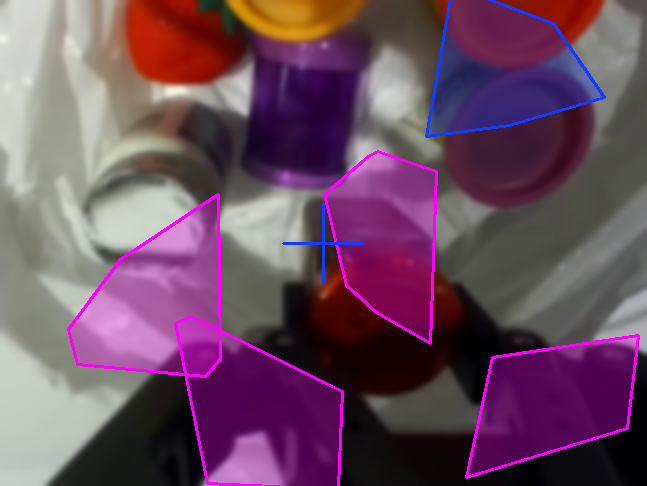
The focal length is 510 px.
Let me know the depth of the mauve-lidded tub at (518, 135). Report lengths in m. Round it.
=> 0.19 m
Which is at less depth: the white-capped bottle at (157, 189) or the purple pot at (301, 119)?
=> the white-capped bottle
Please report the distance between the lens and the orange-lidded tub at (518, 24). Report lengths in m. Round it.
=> 0.17 m
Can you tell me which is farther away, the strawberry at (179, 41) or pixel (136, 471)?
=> the strawberry at (179, 41)
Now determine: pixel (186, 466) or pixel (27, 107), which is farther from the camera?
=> pixel (27, 107)
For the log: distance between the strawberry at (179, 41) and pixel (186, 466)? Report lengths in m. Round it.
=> 0.14 m
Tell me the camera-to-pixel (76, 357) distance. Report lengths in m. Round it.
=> 0.17 m
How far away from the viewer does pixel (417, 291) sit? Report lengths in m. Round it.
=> 0.14 m
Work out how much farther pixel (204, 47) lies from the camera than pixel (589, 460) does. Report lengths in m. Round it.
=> 0.10 m
